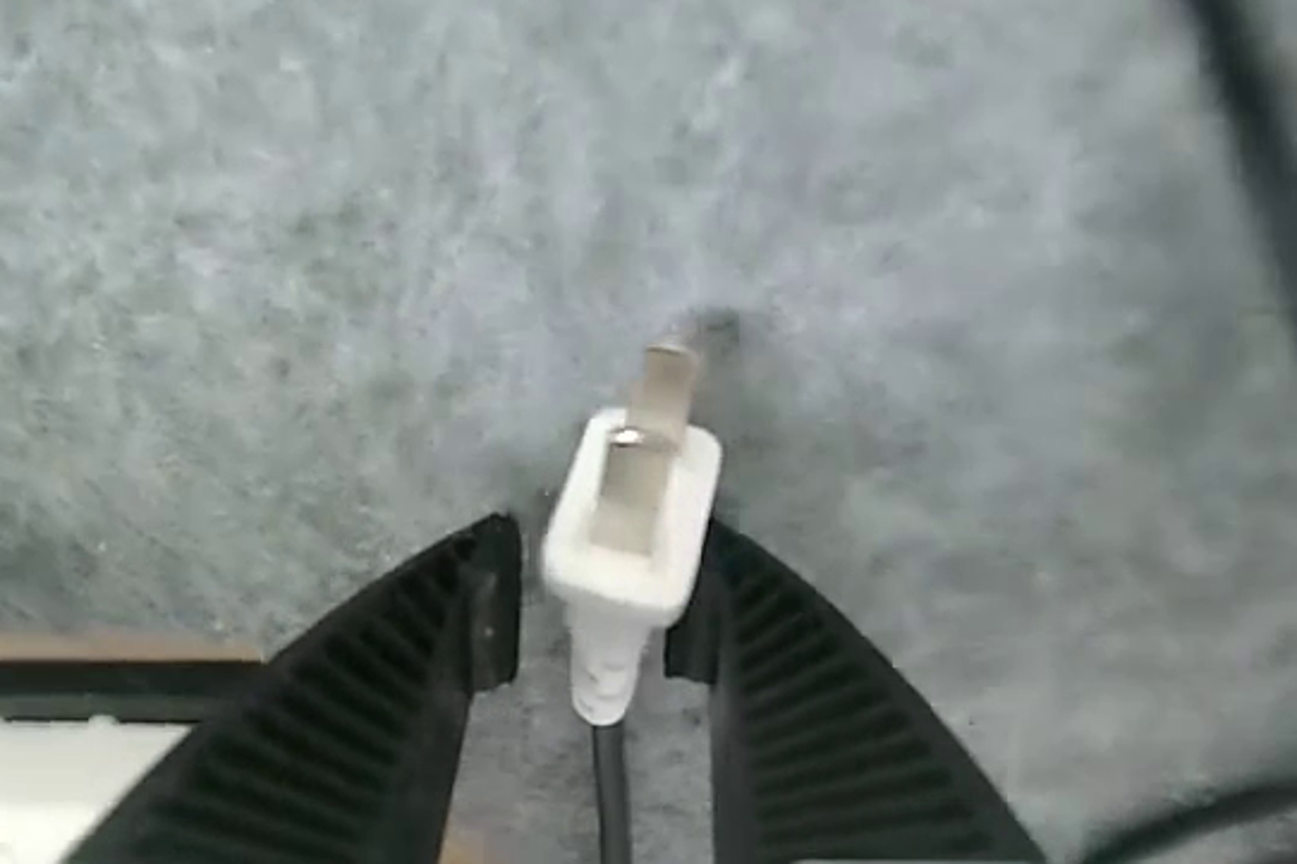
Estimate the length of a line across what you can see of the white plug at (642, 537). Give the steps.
True span ≈ 1.5 cm
Edge pixels: (553, 515), (699, 552)
Apparent span = √((699 − 553)² + (552 − 515)²) = 151 px
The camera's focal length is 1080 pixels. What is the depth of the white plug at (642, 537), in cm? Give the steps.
Distance from the camera = focal length × true span ÷ apparent span = 1080 × 1.5 ÷ 151 = 10.7 cm
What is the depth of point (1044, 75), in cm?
9.8
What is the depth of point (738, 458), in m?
0.12
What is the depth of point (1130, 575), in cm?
12.3
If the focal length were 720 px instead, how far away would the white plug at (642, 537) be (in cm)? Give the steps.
Distance from the camera = focal length × true span ÷ apparent span = 720 × 1.5 ÷ 151 = 7.2 cm
